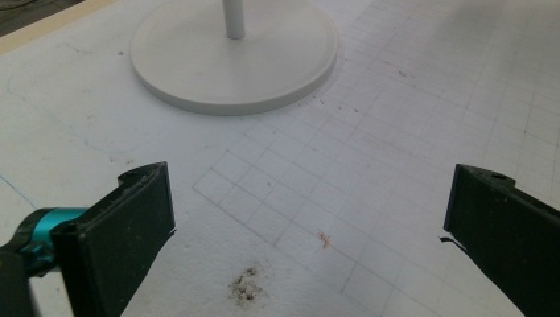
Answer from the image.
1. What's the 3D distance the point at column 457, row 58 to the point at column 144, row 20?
roughly 33.6 centimeters
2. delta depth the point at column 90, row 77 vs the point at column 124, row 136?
roughly 4.2 centimeters
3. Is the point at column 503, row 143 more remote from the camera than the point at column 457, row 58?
nope
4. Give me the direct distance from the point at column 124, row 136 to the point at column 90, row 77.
roughly 9.2 centimeters
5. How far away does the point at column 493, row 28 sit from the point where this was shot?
roughly 33.4 centimeters
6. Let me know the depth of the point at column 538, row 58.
roughly 30.0 centimeters
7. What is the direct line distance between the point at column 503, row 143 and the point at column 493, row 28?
roughly 18.7 centimeters
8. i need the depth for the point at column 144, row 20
roughly 30.8 centimeters
